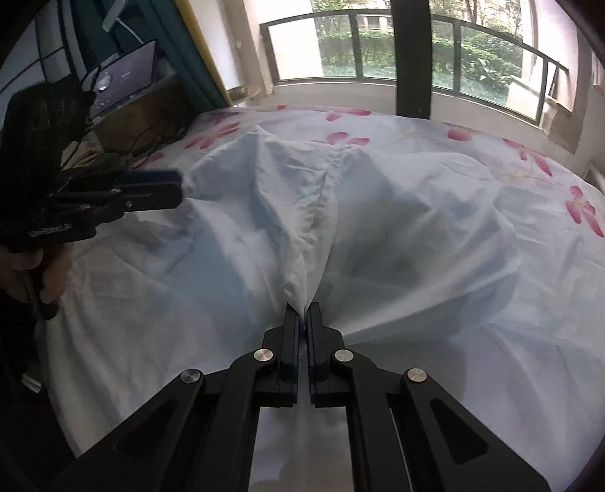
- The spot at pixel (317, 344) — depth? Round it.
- About 8 cm from the camera.
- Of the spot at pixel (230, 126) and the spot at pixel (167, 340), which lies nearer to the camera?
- Should be the spot at pixel (167, 340).
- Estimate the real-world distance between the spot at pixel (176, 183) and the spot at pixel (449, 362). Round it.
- Around 19 cm, point to point.
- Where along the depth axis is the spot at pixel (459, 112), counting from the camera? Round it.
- 117 cm or so.
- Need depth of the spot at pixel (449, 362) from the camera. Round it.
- Looks like 10 cm.
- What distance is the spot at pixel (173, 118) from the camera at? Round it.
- The spot at pixel (173, 118) sits about 46 cm away.
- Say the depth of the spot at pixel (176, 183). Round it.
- Around 13 cm.
